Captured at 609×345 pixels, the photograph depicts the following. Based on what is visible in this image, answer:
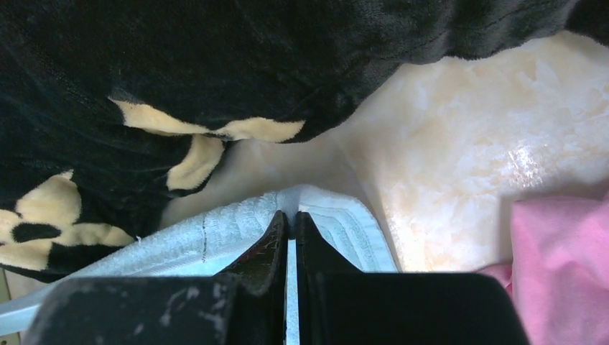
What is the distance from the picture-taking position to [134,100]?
0.613 ft

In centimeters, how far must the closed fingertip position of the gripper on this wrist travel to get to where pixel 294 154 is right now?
15.2

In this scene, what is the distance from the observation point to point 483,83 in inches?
8.85

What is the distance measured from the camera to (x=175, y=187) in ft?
0.932

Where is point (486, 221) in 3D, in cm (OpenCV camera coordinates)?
(13.6, 3.5, 23.0)

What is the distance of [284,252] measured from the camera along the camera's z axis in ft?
0.308

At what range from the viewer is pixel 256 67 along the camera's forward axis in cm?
17.2

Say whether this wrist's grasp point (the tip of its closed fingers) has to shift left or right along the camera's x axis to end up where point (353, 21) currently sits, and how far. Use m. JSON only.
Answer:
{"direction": "right", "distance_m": 0.028}

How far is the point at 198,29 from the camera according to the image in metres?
0.148

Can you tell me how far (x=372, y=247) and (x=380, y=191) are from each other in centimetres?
5.0

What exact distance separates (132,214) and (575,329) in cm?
36.8

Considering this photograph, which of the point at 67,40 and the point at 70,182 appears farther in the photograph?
the point at 70,182

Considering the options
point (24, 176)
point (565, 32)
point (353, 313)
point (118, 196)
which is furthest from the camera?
point (118, 196)

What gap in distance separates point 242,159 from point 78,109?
0.160 meters

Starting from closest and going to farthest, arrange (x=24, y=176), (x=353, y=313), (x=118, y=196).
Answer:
1. (x=353, y=313)
2. (x=24, y=176)
3. (x=118, y=196)

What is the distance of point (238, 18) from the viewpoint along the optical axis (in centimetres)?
14.5

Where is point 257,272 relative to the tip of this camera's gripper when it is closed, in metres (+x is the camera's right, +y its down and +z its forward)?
(-0.008, 0.004, -0.072)

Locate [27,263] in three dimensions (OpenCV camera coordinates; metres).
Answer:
(-0.260, 0.083, 0.288)

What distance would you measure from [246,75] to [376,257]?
0.162 metres

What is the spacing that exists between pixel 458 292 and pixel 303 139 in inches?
8.19

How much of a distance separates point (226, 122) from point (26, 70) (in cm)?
11.1

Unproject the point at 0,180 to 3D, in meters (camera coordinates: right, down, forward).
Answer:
(-0.226, 0.005, 0.228)

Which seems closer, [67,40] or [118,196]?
[67,40]

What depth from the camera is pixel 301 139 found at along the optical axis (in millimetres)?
235

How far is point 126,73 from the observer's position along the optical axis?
168 millimetres

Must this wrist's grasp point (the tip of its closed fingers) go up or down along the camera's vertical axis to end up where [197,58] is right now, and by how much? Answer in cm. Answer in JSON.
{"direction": "up", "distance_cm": 8.1}

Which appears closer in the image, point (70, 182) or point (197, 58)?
point (197, 58)
